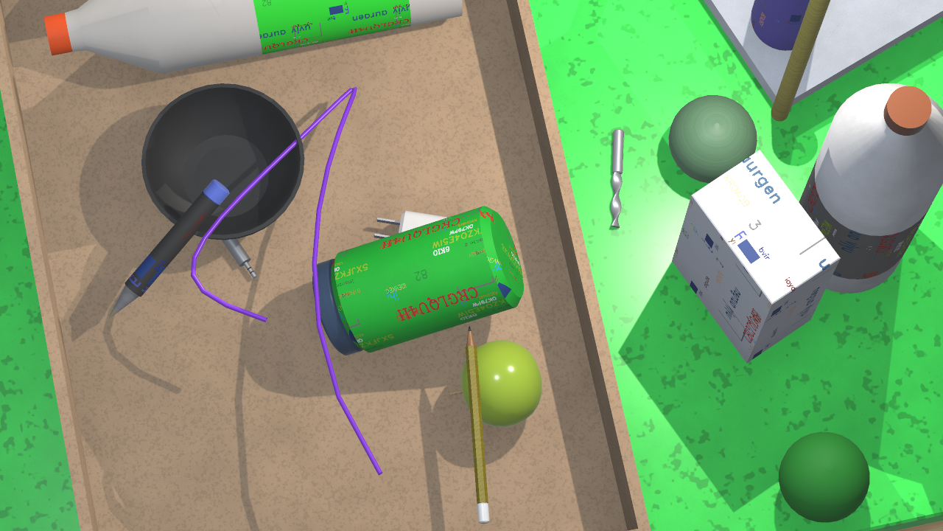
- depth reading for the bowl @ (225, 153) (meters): 2.43
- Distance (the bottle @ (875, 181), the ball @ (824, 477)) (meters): 0.25
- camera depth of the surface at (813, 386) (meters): 2.41
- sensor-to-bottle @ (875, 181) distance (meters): 2.19
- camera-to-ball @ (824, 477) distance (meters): 2.32
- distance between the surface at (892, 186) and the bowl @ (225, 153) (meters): 0.54
